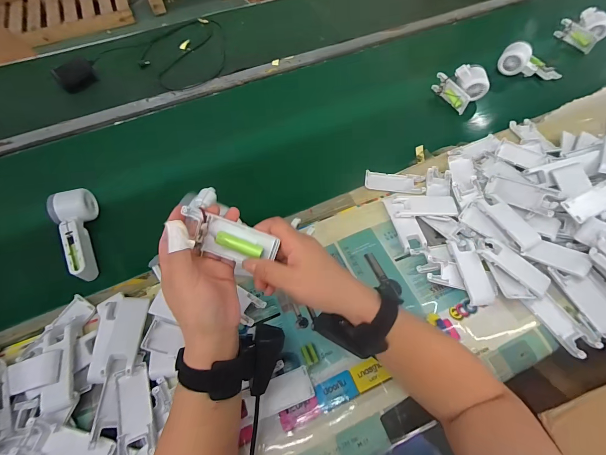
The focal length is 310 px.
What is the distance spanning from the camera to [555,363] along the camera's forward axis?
1.499 ft

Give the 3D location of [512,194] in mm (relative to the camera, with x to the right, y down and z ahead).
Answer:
(336, -52, 493)

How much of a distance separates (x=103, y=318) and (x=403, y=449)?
1.612 ft

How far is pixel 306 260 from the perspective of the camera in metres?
0.302

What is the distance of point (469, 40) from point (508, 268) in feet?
3.208

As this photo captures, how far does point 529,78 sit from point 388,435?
0.827 metres

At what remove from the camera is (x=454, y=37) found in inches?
42.41

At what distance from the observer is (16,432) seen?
36.3 centimetres

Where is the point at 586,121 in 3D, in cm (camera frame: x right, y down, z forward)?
(56.7, -21.1, 61.6)

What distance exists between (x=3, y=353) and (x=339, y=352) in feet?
1.535

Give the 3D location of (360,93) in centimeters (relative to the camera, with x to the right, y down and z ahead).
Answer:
(22.3, -51.3, 118.4)

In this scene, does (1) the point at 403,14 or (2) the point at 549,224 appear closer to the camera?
(2) the point at 549,224

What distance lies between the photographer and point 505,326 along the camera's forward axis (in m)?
0.425

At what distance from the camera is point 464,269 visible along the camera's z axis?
0.455 meters

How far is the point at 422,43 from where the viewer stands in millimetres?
1092

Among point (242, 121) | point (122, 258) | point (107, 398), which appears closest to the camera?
point (107, 398)

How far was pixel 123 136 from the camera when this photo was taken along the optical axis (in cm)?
70.4

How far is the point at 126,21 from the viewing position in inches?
87.96

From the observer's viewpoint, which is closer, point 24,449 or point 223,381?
point 223,381

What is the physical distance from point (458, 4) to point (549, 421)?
1158mm

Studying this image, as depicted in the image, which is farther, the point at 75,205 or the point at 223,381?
the point at 75,205

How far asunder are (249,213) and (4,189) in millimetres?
625

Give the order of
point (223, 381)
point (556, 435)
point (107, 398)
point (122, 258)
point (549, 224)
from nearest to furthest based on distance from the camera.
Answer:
point (223, 381)
point (556, 435)
point (107, 398)
point (549, 224)
point (122, 258)
